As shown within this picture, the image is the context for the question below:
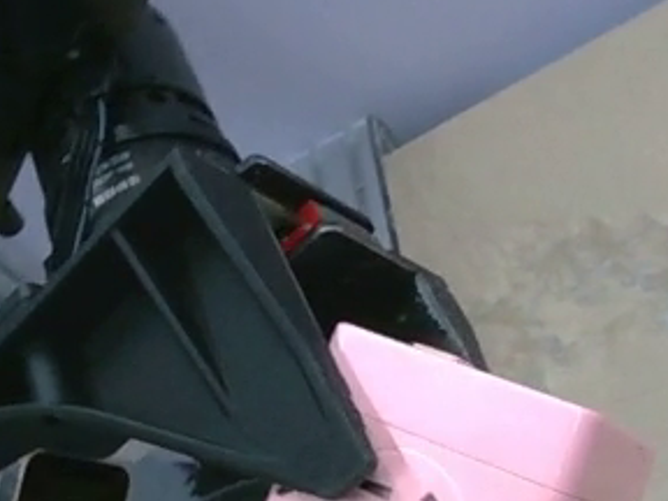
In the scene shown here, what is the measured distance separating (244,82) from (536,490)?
57.7cm

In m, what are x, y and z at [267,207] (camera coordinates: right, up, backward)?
(-0.015, 0.010, -0.251)

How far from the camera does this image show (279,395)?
196 millimetres

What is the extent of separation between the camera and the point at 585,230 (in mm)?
577

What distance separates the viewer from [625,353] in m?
0.512

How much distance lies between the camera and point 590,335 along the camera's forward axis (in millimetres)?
531

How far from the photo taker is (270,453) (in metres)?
0.194

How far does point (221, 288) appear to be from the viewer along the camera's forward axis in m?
0.212

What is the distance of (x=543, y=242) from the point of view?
1.938ft

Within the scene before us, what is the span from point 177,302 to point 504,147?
18.60 inches

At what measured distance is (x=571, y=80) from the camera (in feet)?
2.167

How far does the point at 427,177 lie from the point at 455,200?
0.125 ft

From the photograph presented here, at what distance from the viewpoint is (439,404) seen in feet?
0.602

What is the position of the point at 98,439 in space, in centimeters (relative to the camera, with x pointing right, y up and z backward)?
(-5.5, -4.4, -23.8)

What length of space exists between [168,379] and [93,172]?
0.283 ft

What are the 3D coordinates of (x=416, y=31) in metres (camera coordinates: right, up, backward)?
(0.057, 0.147, -0.697)
